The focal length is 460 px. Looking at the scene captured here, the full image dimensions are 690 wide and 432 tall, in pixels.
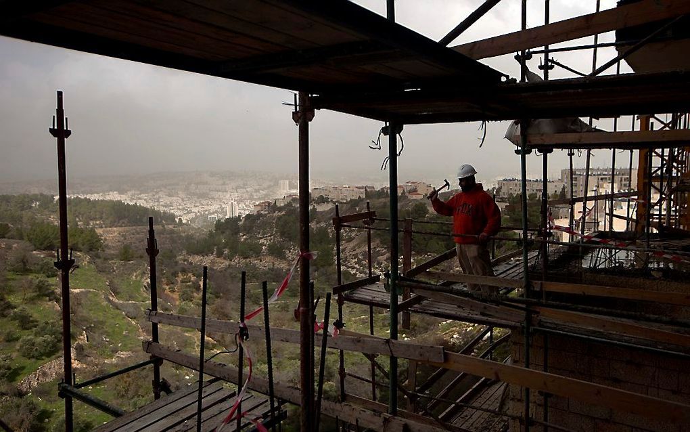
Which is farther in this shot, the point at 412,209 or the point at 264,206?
the point at 264,206

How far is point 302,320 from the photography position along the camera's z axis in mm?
3240

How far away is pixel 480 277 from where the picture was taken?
550 cm

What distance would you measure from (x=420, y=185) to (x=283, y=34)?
47.1 m

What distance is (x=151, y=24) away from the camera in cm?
195

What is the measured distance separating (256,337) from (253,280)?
87.9 feet

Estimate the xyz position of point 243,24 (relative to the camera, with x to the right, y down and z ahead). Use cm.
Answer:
(-44, -82, 198)

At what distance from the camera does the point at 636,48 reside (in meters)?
3.95

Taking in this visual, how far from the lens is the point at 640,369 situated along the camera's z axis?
5.06 m

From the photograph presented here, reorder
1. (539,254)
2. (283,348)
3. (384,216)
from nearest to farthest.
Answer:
1. (539,254)
2. (283,348)
3. (384,216)

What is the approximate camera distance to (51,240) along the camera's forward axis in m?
27.2

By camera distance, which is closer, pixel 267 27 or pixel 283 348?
pixel 267 27

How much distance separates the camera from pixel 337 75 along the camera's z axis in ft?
9.61

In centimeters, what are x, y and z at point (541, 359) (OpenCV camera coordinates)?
(239, 175, 560)

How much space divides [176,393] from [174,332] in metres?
17.0

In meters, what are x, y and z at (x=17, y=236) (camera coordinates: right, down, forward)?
(-20.50, 1.29, 28.77)

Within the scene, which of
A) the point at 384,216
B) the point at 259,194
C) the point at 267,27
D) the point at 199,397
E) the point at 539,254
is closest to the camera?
the point at 267,27

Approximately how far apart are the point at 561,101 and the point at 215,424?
3724mm

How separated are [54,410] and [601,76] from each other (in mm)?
16122

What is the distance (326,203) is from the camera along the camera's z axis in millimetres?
48500

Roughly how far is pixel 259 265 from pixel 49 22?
3284 centimetres

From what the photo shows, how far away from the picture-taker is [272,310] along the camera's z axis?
22797 millimetres

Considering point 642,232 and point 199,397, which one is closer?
point 199,397
